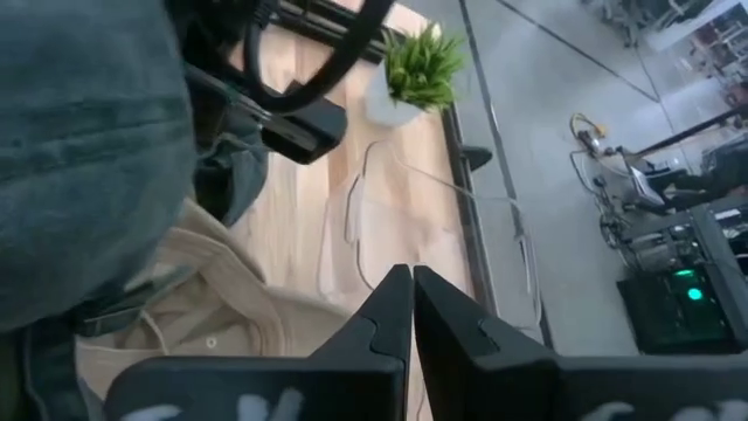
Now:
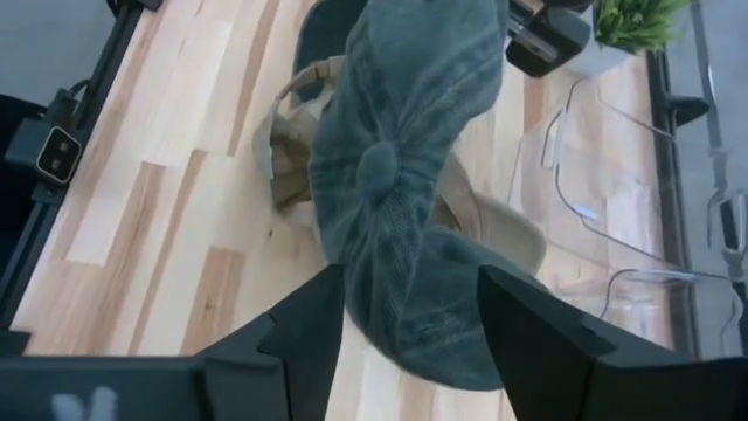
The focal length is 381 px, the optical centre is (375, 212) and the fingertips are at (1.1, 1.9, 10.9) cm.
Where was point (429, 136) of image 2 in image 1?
out of view
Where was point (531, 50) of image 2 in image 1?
[287, 138]
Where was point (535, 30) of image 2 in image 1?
[287, 118]
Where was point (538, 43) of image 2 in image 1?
[292, 131]
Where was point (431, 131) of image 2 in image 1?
out of view
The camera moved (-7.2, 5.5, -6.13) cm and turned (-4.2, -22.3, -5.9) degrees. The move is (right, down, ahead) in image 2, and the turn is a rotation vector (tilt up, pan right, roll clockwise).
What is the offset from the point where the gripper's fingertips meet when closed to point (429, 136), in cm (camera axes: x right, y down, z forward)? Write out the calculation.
Same point in image 1: out of view, so can't triangulate
Depth: about 11.3 cm
Right of the camera = (x - centre x) * depth / focal length = (429 - 375) * 11.3 / 381 = 1.6 cm
Down from the camera = (y - centre y) * depth / focal length = (136 - 212) * 11.3 / 381 = -2.3 cm
From the fingertips = (right, down, depth) - fingertips = (1.6, -2.3, 11.3) - (1.1, 1.9, 10.9) = (0.5, -4.2, 0.4) cm
Between the fingers? no
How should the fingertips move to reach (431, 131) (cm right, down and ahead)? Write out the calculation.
Same point in image 1: out of view, so can't triangulate
Depth: about 11.3 cm
Right of the camera = (x - centre x) * depth / focal length = (431 - 375) * 11.3 / 381 = 1.7 cm
Down from the camera = (y - centre y) * depth / focal length = (131 - 212) * 11.3 / 381 = -2.4 cm
From the fingertips = (right, down, depth) - fingertips = (1.7, -2.4, 11.3) - (1.1, 1.9, 10.9) = (0.6, -4.3, 0.4) cm
Between the fingers? no
